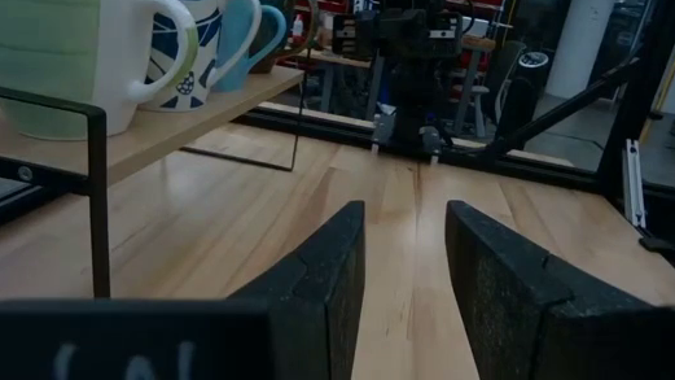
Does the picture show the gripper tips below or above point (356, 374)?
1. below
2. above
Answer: 2
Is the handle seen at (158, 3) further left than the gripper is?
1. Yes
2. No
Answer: 1
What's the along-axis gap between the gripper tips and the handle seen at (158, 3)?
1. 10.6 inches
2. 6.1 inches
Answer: 2
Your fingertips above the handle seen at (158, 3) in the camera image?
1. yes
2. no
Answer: 2
